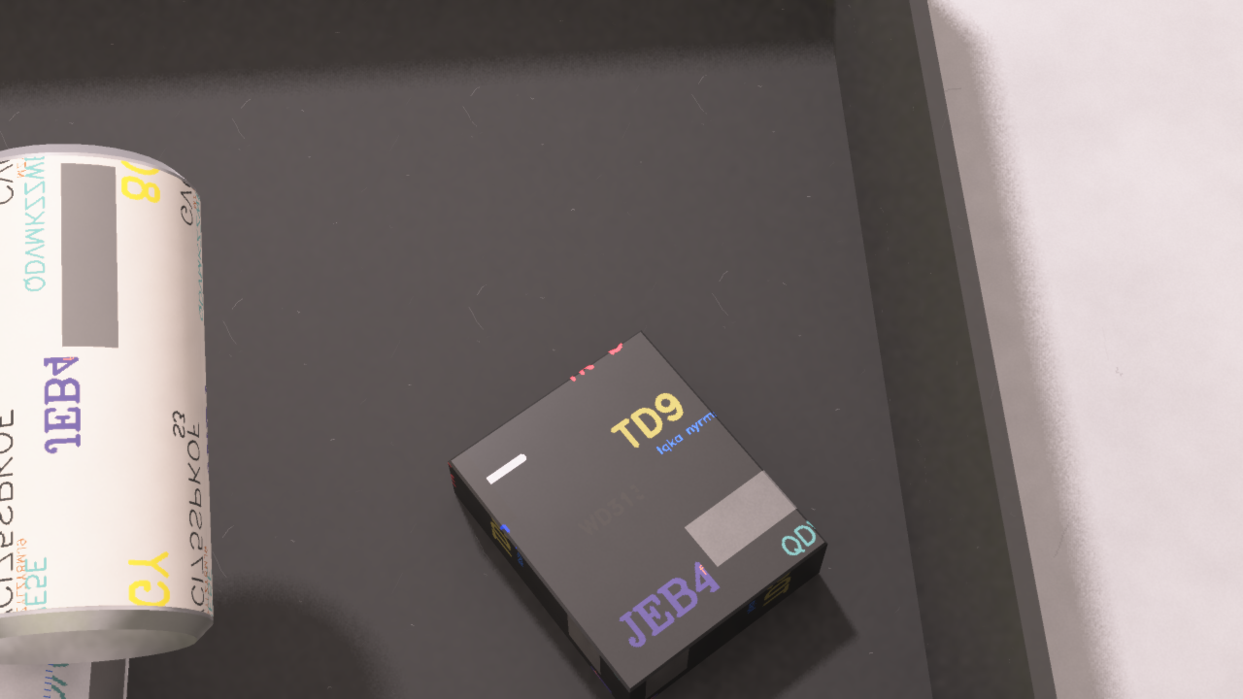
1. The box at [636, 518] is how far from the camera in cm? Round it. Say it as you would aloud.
fifty-two centimetres
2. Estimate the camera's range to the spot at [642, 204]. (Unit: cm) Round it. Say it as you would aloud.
sixty centimetres
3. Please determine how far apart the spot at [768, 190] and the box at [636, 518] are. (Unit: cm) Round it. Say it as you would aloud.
fourteen centimetres
